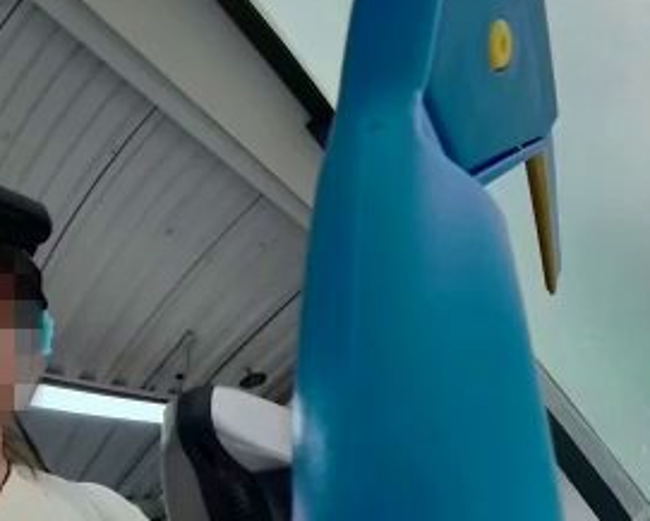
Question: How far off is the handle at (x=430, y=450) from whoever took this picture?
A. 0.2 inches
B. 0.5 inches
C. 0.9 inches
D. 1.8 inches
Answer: D. 1.8 inches

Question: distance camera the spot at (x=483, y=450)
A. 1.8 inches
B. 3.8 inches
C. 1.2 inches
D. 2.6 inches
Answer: A. 1.8 inches

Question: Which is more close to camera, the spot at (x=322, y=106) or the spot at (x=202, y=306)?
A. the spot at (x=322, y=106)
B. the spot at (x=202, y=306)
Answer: A. the spot at (x=322, y=106)

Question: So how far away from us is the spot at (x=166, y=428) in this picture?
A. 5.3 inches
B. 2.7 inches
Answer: A. 5.3 inches

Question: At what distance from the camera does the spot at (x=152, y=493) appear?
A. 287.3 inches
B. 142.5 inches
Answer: B. 142.5 inches

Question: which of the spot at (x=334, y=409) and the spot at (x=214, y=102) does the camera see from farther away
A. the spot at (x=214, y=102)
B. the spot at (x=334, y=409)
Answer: A. the spot at (x=214, y=102)

